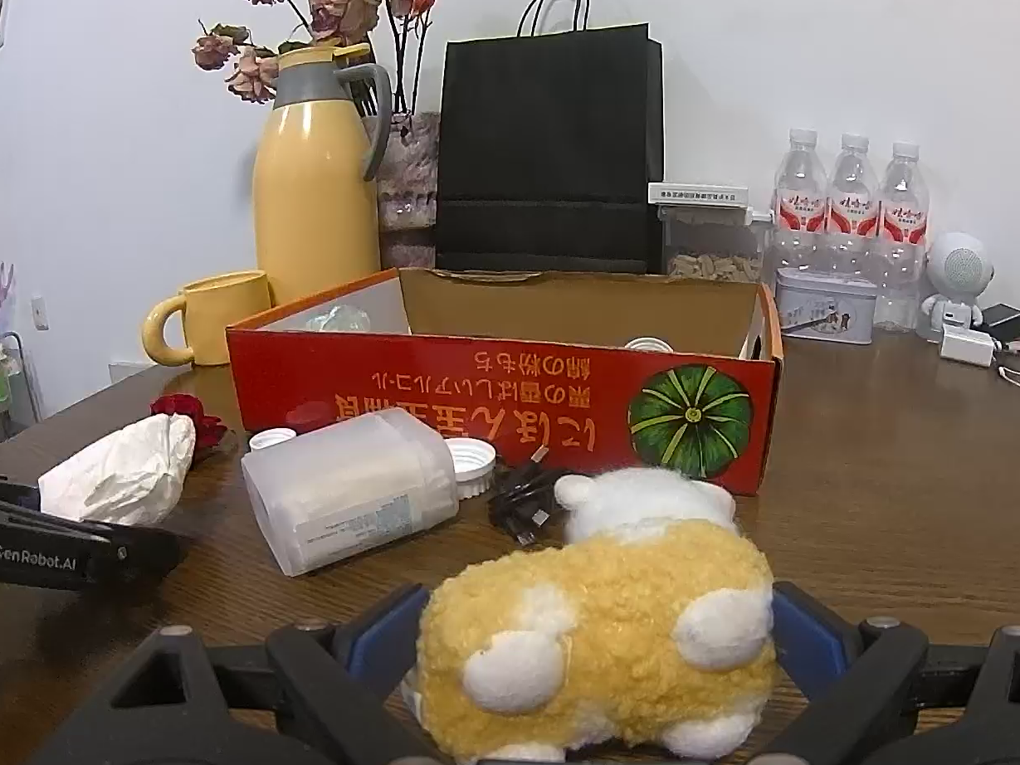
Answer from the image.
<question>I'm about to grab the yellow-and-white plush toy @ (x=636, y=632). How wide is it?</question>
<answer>About 7.2 centimetres</answer>
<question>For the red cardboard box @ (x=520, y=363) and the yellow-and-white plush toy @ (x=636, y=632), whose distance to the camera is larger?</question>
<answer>The red cardboard box</answer>
